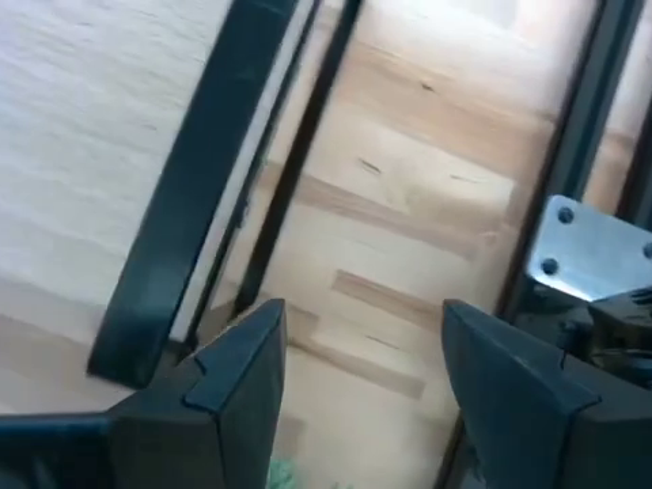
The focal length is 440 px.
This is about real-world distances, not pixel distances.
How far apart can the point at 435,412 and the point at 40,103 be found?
284 millimetres

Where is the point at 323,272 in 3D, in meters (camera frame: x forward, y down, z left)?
(0.254, 0.016, 0.001)

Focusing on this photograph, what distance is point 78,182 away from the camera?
9.67 inches

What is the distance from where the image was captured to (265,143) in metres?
0.255

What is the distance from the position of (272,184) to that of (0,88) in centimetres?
15.8

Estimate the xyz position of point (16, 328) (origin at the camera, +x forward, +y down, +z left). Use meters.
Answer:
(0.239, 0.045, 0.166)

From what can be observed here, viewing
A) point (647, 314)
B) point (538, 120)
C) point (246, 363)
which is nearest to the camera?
point (246, 363)

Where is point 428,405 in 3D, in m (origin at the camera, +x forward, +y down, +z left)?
(0.255, 0.093, -0.060)

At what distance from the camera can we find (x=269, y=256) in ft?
0.827

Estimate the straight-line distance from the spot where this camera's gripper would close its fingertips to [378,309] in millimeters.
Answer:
149

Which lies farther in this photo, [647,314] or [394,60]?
[394,60]

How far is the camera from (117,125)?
0.249m

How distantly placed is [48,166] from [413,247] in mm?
210

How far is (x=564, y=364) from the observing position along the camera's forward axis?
0.072m

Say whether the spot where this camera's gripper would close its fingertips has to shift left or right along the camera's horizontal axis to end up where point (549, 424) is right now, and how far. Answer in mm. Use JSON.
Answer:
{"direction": "right", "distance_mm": 20}

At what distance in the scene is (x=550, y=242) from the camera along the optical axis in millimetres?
240

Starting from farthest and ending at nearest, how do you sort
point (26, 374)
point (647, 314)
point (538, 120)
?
point (538, 120) > point (26, 374) > point (647, 314)

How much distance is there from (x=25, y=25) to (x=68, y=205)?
105 millimetres

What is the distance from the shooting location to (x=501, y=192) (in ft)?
0.871

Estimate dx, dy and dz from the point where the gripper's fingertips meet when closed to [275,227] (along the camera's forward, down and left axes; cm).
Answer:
(14.4, -2.8, 4.2)

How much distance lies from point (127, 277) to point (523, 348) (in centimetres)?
22.1

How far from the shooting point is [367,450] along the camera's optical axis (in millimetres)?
251

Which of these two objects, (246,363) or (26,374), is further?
(26,374)

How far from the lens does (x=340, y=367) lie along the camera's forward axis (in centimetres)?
25.2

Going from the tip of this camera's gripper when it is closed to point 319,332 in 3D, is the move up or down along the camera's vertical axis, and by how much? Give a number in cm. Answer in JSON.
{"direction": "down", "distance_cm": 3.2}

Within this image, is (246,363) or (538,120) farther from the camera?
(538,120)

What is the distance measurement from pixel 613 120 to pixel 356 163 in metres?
0.167
